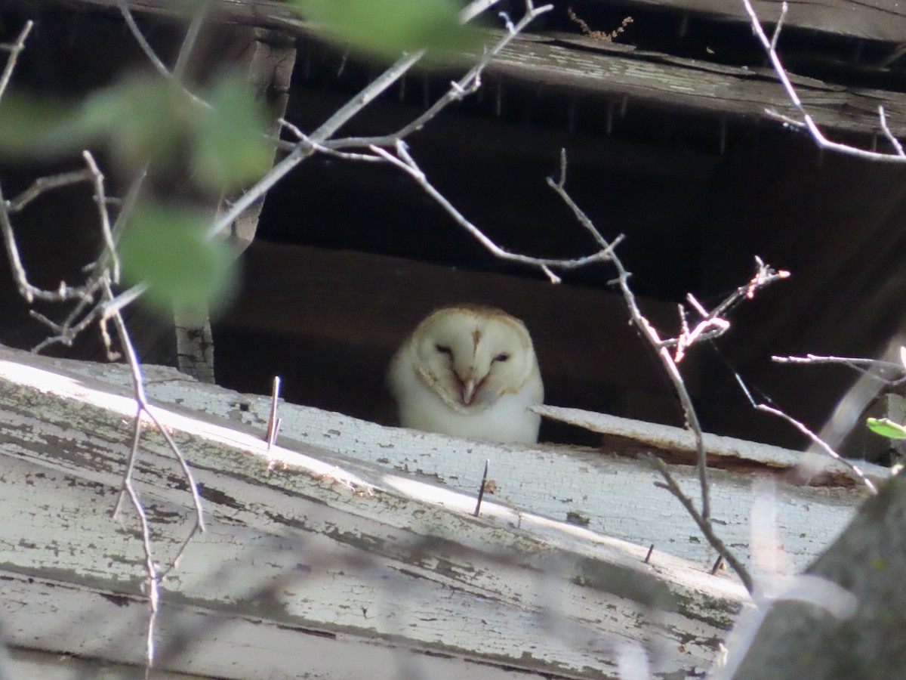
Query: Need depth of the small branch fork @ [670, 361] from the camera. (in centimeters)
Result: 152
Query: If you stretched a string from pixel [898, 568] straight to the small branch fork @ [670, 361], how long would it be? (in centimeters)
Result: 34
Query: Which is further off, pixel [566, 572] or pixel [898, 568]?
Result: pixel [566, 572]
